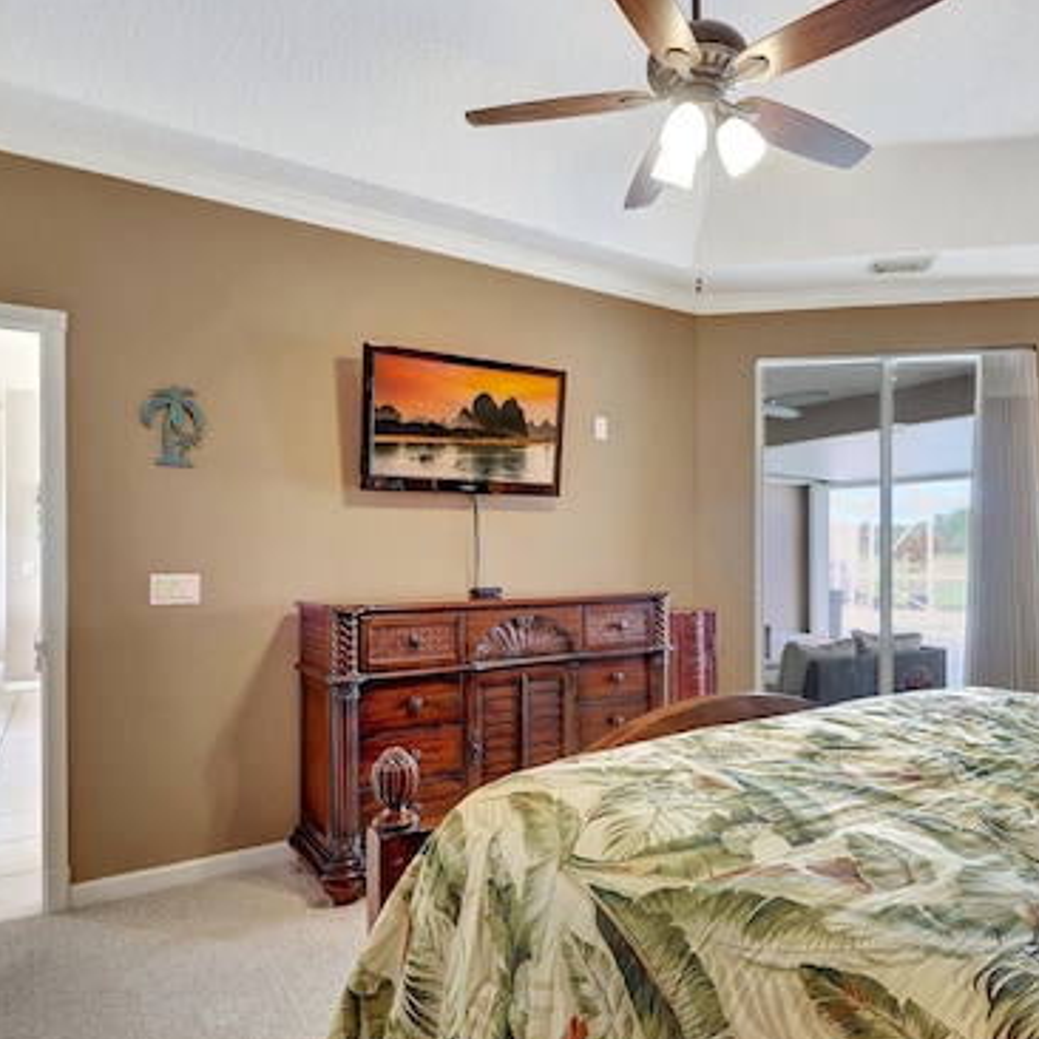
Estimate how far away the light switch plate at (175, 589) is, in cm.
312.1
